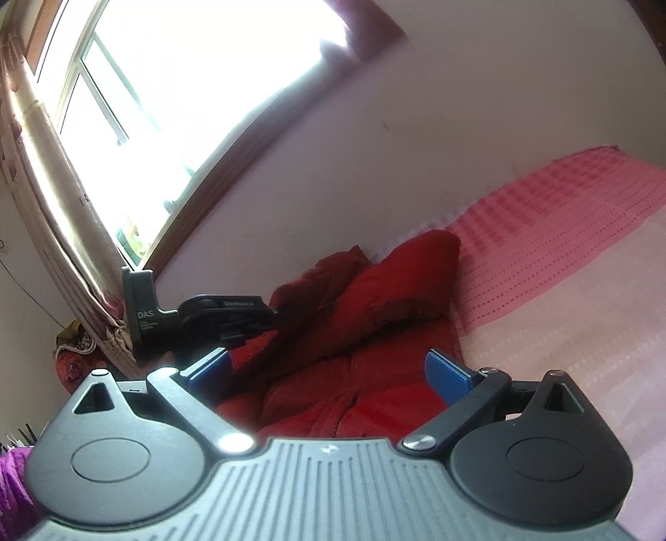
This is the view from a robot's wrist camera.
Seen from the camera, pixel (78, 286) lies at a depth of thirty-five inches.
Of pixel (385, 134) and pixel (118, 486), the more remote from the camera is pixel (385, 134).
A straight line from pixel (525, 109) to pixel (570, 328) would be eighteen inches long.
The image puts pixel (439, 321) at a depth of eleven inches.
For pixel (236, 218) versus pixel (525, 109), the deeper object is pixel (236, 218).
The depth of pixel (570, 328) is six inches.
